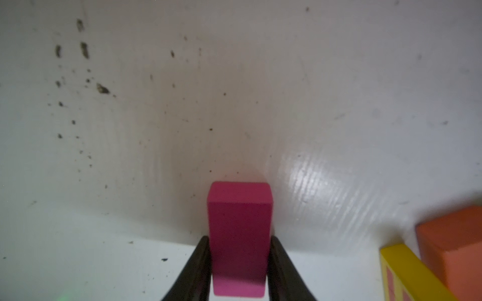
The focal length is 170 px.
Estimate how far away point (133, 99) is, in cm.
7.0
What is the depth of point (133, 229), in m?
0.10
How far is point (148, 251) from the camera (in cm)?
10.3
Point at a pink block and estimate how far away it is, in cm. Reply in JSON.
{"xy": [240, 203], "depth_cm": 6.8}
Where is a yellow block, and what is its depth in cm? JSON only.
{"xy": [410, 283], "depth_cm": 7.9}
